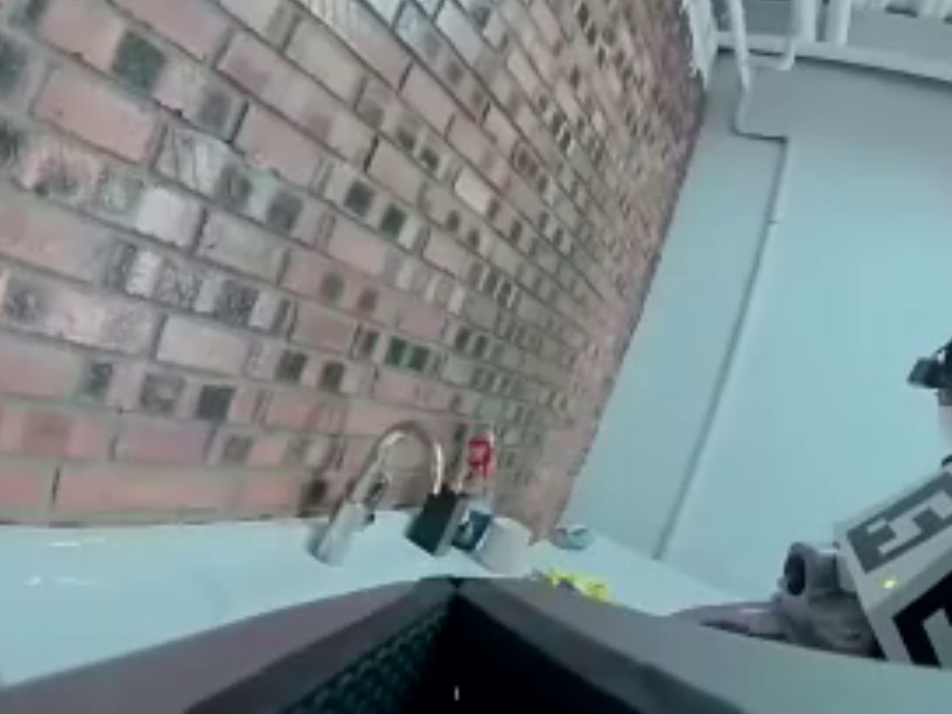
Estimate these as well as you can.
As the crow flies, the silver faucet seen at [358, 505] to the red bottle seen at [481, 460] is thirty-six centimetres.
